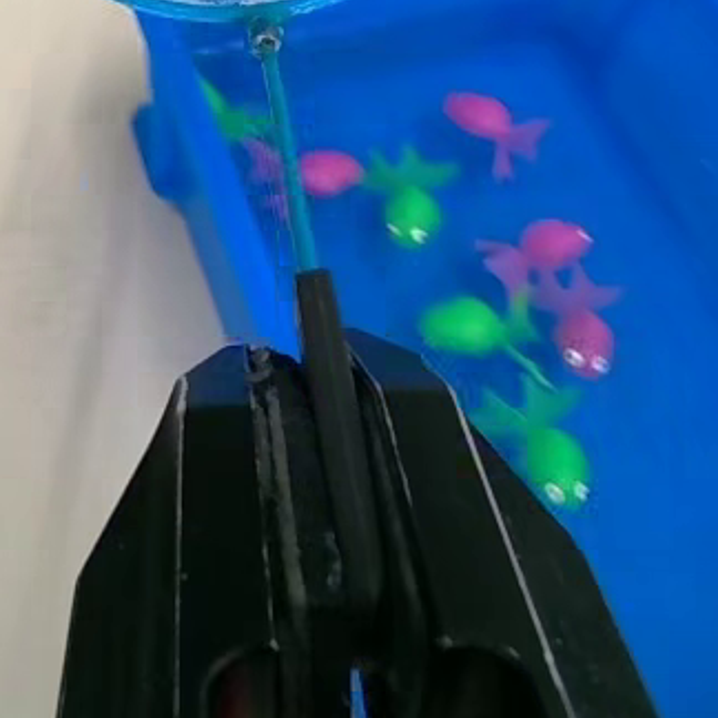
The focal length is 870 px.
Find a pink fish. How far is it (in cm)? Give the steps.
Location: (477, 114)
Endpoints: (451, 119), (534, 155)
Apparent size = √((534 - 451)² + (155 - 119)²) = 90 px
Actual size ≈ 3.3 cm
Depth = focal length · actual size / apparent size = 870 · 3.3 / 90 = 31.9 cm
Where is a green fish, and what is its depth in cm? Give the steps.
Location: (408, 180)
Endpoints: (364, 182), (440, 208)
Apparent size = √((440 - 364)² + (208 - 182)²) = 80 px
Actual size ≈ 2.7 cm
Depth = focal length · actual size / apparent size = 870 · 2.7 / 80 = 29.4 cm
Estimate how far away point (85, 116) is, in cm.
33.1
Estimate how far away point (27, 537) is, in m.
0.253
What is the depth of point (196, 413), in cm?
7.4
